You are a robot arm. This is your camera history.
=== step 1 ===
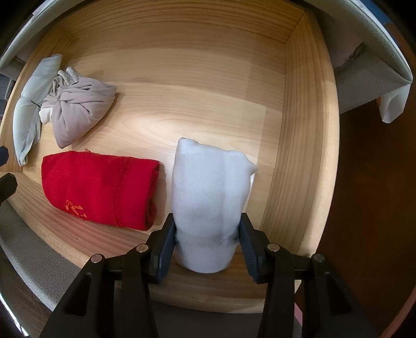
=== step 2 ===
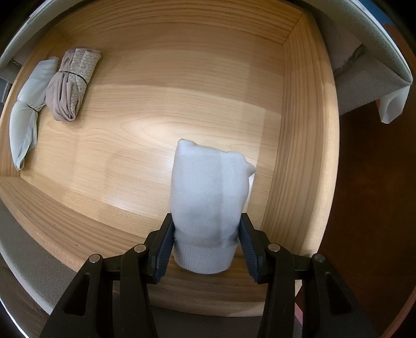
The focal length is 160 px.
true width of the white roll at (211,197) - 4.8 centimetres
